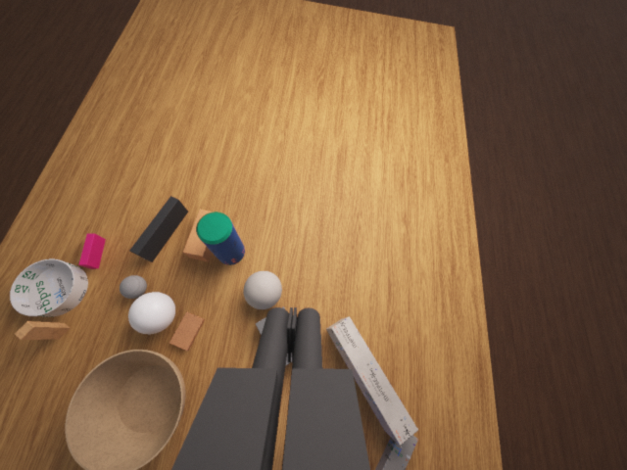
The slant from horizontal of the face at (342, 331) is 0 degrees.
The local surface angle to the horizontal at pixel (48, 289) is 0 degrees.
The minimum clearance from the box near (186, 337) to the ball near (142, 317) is 0.5 inches.
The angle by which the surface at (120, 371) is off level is 65 degrees.
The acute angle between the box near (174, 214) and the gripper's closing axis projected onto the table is 66 degrees.
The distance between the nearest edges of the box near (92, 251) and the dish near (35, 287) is 0.4 inches.
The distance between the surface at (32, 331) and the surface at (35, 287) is 4.6 inches.
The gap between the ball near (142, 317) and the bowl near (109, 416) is 1.1 inches.
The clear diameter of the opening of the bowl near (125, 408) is 5.6 inches.
